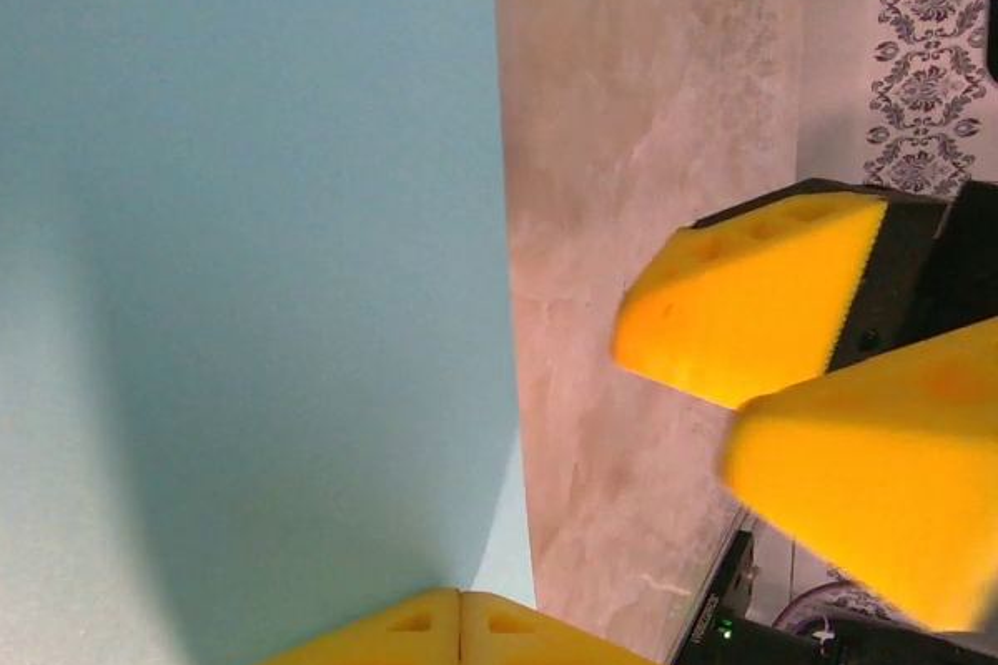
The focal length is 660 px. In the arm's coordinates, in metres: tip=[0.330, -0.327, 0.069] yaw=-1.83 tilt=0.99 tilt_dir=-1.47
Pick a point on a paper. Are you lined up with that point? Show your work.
Paper: at (233, 315)
Where the gripper would land if lowered vertically: (292, 563)
Error right in the picture ≈ -0.007 m
Error up in the picture ≈ 0.044 m
Picture right, in the arm's axes = (cos(yaw), sin(yaw)) = (cos(-1.83), sin(-1.83)) = (-0.256, -0.967)
Picture up, in the arm's axes = (-sin(yaw), cos(yaw)) = (0.967, -0.256)
Move = error right · picture right + error up · picture up = -0.007 · (-0.256, -0.967) + 0.044 · (0.967, -0.256) = (0.044, -0.004) m
New position = tip + move = (0.330, -0.327) + (0.044, -0.004) = (0.374, -0.331) m
Length of the move = √(0.044² + (-0.004)²) = 0.044 m
Lined up (within 0.02 m)? 0.044 ≥ 0.02, so no
